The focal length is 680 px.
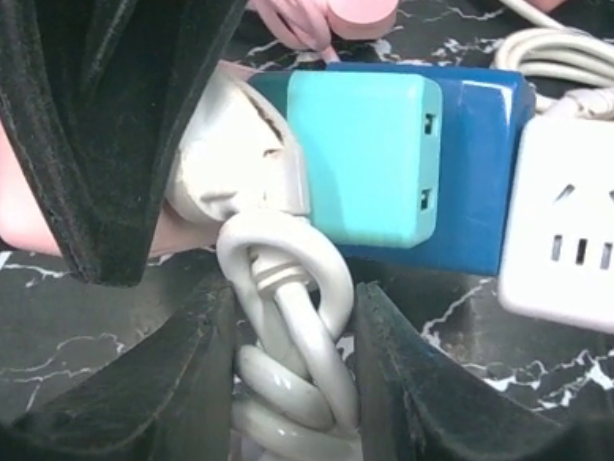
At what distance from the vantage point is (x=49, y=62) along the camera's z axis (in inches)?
3.91

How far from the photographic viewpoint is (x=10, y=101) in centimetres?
9.7

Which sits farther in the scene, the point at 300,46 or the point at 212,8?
the point at 300,46

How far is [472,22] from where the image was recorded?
37.4 centimetres

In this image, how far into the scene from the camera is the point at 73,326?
0.333m

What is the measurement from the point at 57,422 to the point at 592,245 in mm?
136

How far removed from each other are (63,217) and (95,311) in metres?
0.240

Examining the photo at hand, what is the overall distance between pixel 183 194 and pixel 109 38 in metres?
0.033

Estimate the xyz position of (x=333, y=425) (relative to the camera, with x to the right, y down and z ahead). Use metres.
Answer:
(0.005, 0.036, 0.127)

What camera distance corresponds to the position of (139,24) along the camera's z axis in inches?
4.60

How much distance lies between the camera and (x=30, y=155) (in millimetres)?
102

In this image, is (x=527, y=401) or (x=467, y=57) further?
(x=467, y=57)

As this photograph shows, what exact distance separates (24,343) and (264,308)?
0.800 ft

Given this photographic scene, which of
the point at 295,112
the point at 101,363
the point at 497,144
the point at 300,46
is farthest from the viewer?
the point at 300,46

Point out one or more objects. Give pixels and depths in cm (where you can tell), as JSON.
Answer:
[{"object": "coiled white cord", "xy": [291, 365]}, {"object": "white plug", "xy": [235, 152], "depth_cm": 12.4}, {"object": "pale pink block", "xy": [22, 209]}]

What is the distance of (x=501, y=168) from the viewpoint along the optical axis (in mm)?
172

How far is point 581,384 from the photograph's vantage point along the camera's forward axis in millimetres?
345

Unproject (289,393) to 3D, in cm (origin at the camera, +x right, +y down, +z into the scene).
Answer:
(-0.3, 2.9, 12.4)
